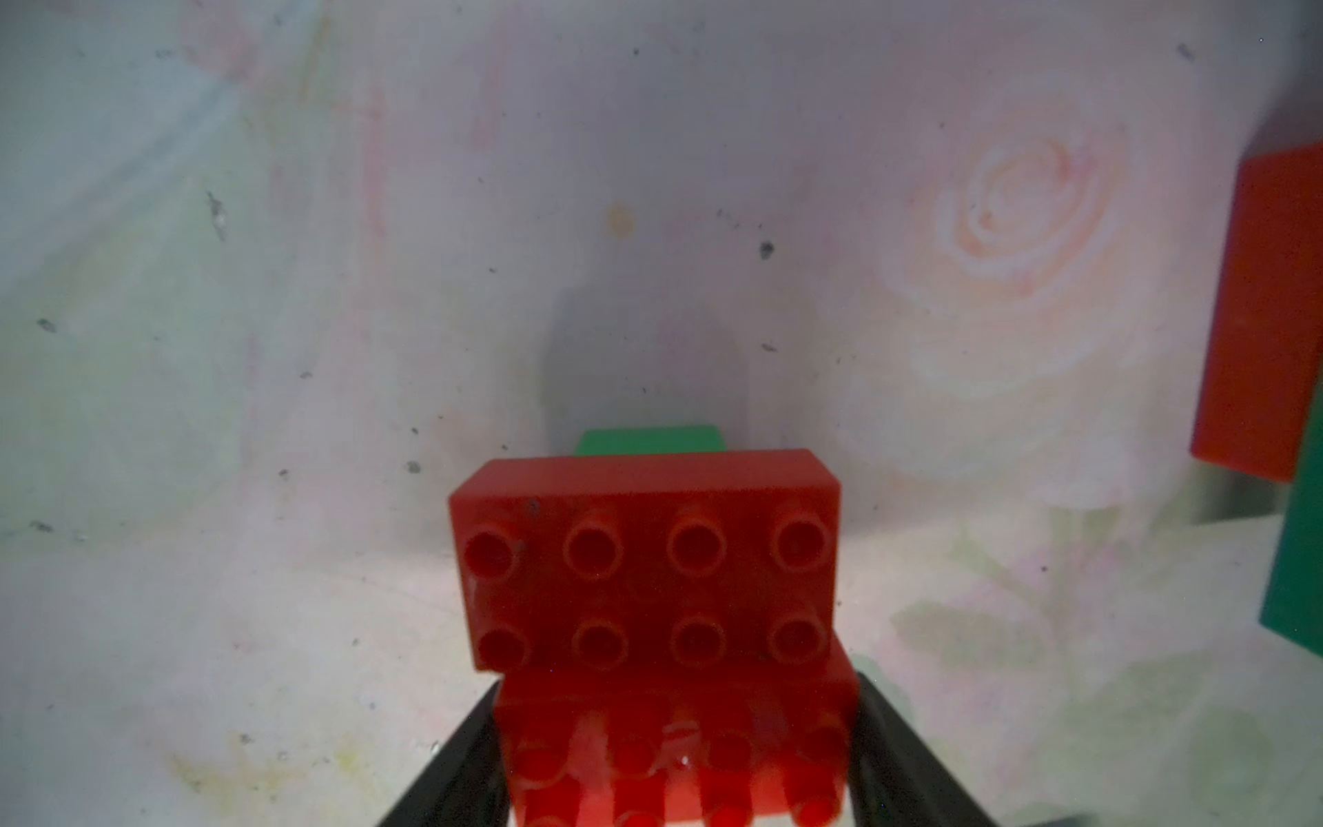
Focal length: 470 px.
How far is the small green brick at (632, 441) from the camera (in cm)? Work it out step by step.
Real span ~ 3.4 cm
Edge pixels: (579, 443), (722, 438)
Span in pixels = sqrt((722 - 579)**2 + (443 - 438)**2) = 143 px
Distance from the camera = focal length * real span / span in pixels = 470 * 3.4 / 143 = 11.2 cm
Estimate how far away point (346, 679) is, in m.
0.128
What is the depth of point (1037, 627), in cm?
12.9
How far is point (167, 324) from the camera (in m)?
0.105
